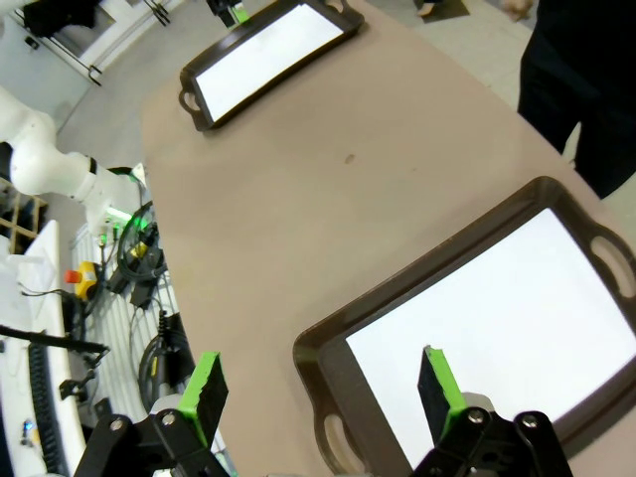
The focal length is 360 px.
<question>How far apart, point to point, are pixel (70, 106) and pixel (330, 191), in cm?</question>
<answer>My estimate is 438.0cm.</answer>
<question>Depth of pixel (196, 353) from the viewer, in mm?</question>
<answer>511mm.</answer>
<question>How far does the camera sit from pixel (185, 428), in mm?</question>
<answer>I'd say 87mm.</answer>
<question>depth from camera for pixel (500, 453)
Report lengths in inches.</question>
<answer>Depth: 3.1in.</answer>
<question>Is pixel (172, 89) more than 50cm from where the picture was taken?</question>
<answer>Yep</answer>
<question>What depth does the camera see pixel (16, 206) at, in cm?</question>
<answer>Approximately 135.8cm.</answer>
